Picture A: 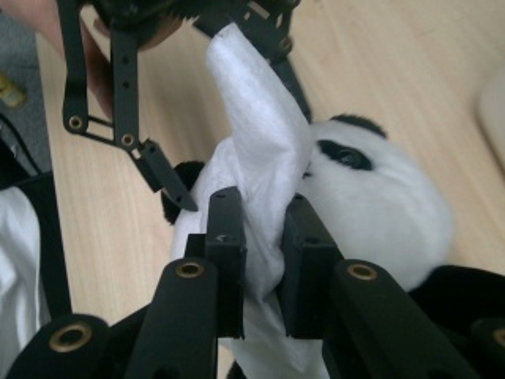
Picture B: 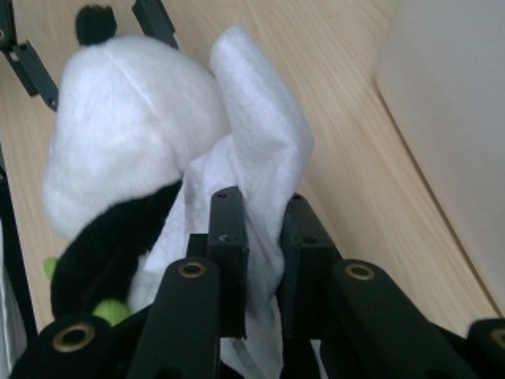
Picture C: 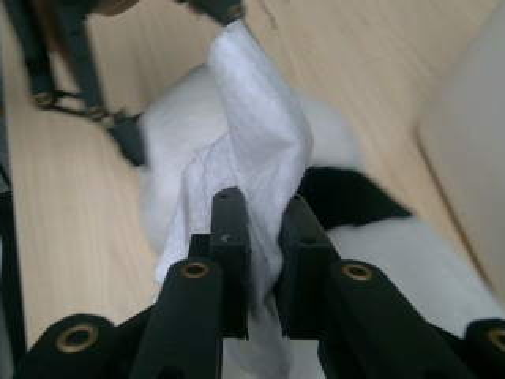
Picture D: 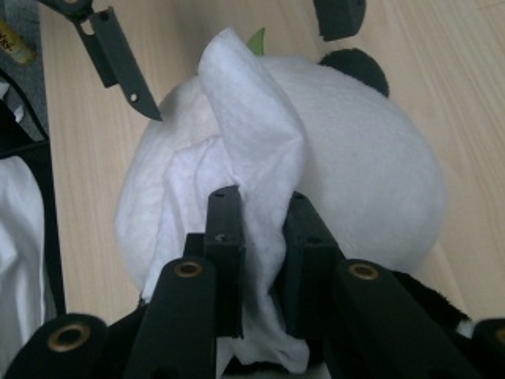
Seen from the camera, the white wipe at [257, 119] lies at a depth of 0.091 metres.
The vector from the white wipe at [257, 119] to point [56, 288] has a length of 0.277 metres.
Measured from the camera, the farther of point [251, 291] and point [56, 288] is point [56, 288].
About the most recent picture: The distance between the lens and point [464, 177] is 0.220 metres.
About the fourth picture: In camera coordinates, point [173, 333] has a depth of 0.052 metres.
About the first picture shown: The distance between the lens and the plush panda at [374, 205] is 0.139 metres.
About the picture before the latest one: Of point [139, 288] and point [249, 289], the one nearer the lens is point [249, 289].
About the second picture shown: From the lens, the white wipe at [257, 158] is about 0.096 metres away.
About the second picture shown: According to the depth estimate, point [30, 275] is 0.244 metres from the camera.
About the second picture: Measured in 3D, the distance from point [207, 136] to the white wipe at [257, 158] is 0.058 metres.
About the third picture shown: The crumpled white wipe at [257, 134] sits 0.092 metres from the camera.
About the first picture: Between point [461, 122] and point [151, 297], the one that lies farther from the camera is point [461, 122].
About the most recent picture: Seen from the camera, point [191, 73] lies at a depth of 0.248 metres.
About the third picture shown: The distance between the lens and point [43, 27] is 0.140 metres.
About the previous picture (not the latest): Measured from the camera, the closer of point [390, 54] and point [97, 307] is point [97, 307].
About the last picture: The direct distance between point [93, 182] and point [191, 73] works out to 0.105 metres.
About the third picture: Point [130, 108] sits 0.290 metres from the camera.
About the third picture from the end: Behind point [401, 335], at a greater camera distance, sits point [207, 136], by 0.095 metres.
